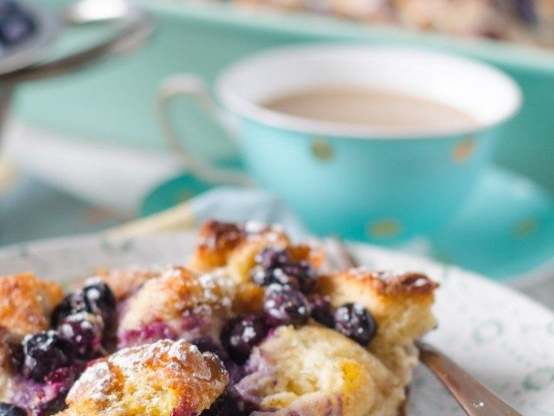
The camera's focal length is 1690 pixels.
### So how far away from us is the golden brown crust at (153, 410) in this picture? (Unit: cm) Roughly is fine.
Roughly 42cm

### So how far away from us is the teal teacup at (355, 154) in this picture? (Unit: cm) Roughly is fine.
Roughly 60cm

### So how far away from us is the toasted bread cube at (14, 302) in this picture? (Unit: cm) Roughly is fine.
Roughly 47cm

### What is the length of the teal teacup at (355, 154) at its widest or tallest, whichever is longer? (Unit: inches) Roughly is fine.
Roughly 5in

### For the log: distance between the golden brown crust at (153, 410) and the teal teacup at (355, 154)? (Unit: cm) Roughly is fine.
Roughly 20cm

